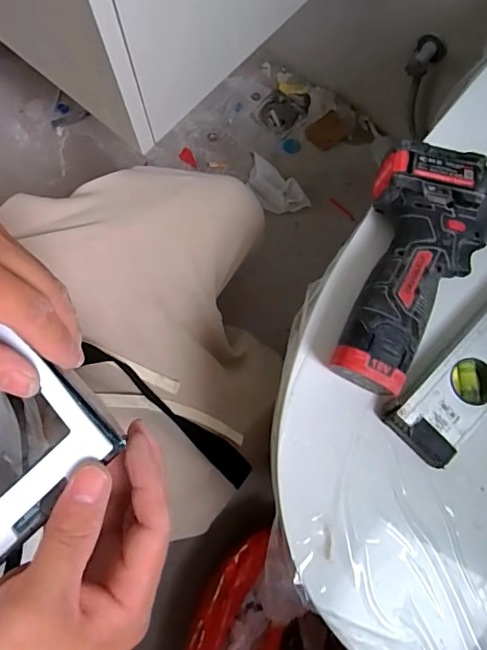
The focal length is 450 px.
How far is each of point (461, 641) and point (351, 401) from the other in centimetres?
16.8

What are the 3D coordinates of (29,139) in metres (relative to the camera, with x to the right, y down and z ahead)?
(-0.431, -0.376, 0.883)

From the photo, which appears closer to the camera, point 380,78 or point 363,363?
point 363,363

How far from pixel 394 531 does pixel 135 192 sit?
42.3 centimetres

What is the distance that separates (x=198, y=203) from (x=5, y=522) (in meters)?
0.382

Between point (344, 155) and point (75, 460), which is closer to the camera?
point (75, 460)

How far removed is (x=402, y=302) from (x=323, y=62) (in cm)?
71.4

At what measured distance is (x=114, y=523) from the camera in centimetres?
28.9

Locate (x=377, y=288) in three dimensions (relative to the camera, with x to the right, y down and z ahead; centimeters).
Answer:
(9.7, -2.8, 32.5)

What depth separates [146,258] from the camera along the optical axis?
50.9 centimetres

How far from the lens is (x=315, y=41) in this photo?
2.595 ft

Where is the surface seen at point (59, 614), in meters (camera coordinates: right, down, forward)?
(-0.084, 0.131, 0.221)

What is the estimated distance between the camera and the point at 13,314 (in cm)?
23.2

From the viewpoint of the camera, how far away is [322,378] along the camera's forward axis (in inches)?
14.10

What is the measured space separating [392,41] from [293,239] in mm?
380

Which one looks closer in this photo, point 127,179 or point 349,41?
point 127,179

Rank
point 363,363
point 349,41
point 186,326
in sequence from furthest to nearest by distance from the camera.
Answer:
point 349,41, point 186,326, point 363,363

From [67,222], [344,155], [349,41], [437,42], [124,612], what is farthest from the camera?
[344,155]

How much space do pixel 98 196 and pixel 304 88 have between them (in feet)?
1.922

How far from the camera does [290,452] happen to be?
352mm

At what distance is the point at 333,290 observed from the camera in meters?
0.376

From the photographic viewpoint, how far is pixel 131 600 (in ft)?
0.785

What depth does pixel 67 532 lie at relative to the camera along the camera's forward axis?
0.234 meters
